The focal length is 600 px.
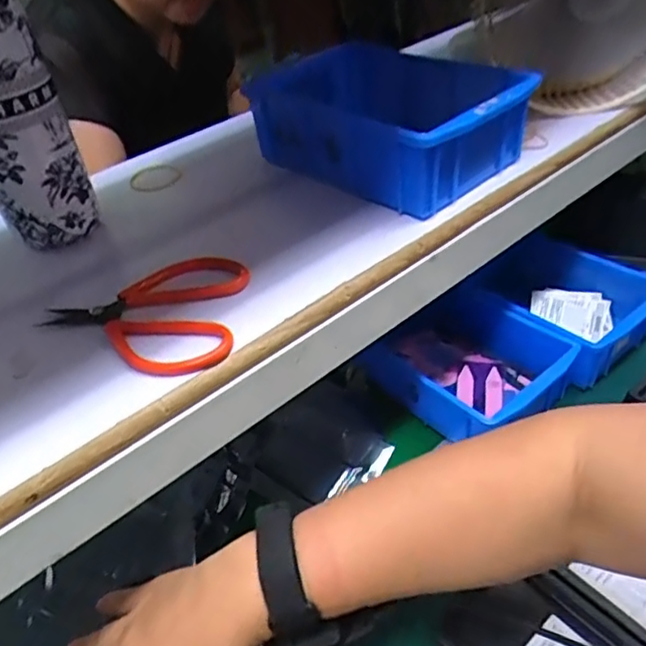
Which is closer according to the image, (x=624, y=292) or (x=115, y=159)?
(x=624, y=292)

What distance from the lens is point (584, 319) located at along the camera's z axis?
2.036 feet

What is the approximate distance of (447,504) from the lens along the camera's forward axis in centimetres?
33.5

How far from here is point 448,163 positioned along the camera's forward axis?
1.322 ft

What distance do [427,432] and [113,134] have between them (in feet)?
1.760

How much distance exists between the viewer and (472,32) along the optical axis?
21.10 inches

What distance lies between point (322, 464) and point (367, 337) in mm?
120

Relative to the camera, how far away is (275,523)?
1.161 feet

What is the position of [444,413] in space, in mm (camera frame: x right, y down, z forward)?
(106, 79, 526)

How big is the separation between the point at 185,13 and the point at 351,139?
487 mm

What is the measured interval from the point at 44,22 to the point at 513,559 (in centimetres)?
84.2

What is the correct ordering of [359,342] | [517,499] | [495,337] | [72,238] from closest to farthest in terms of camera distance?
[517,499], [72,238], [359,342], [495,337]

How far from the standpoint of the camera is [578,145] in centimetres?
48.3

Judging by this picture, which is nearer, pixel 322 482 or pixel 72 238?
pixel 72 238

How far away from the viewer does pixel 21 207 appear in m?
0.414

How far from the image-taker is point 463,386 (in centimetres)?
59.2

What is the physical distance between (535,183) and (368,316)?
167 mm

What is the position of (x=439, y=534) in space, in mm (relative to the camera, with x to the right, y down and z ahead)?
(65, 118, 336)

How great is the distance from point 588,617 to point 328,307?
0.903 feet

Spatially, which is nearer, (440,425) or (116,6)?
(440,425)

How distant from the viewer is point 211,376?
325 mm

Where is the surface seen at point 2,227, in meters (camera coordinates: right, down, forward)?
(-0.227, -0.067, 0.425)

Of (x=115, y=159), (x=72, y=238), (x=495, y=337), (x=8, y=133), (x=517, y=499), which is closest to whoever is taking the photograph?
(x=517, y=499)
